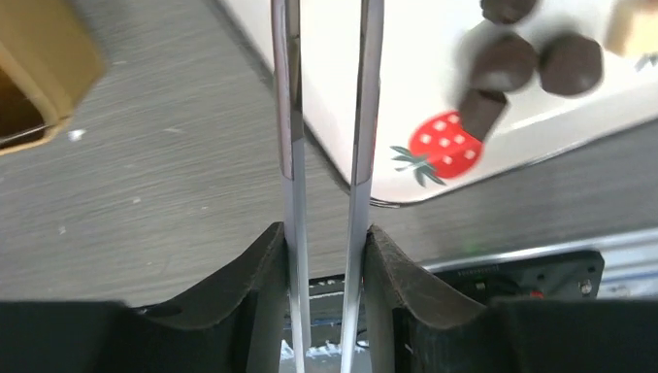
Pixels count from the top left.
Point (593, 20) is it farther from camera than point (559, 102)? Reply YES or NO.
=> NO.
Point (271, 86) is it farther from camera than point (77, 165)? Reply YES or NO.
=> NO.
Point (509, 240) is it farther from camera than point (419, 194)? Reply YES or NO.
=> YES.
